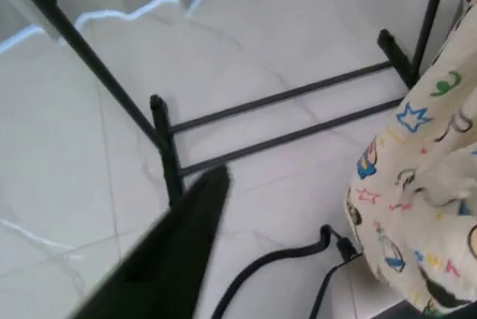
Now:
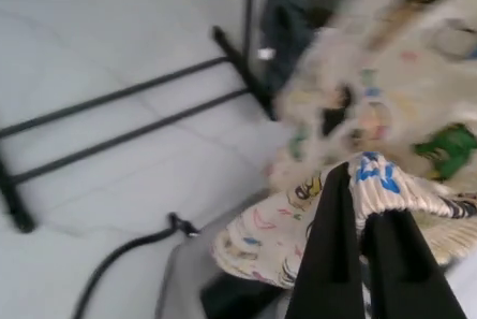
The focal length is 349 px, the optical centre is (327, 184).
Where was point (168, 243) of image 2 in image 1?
[317, 260]
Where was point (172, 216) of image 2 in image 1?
[324, 229]
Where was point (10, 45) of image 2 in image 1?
[197, 51]
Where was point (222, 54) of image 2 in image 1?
[386, 59]
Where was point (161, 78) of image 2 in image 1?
[323, 83]
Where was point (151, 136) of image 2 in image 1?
[308, 141]
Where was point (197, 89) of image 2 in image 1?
[359, 95]
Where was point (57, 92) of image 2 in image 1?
[227, 93]
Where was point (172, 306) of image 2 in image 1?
out of view
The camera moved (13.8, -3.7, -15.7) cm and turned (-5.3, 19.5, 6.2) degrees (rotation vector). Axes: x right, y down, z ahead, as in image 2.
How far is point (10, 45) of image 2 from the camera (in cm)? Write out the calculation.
Match in image 1: (197, 51)
Lens distortion: too large to triangulate
Depth by eye ~ 100.8 cm
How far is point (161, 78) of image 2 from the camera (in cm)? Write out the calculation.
Match in image 1: (323, 83)
Lens distortion: small
Corrected for the turn = (323, 83) rotated by (5.3, -19.5, -6.2) degrees = (182, 46)
Shift in y = 46 - 78 = -32 px
Pixels from centre = 46 - 184 = -138 px
Depth = (focal length * move down - pixels from centre * move ahead) / shift = (349 * (-3.7) - (-138) * (-15.7)) / (-32) = (-1291.3 - 2166.6) / (-32) = -3457.9 / (-32) = 108.1 cm
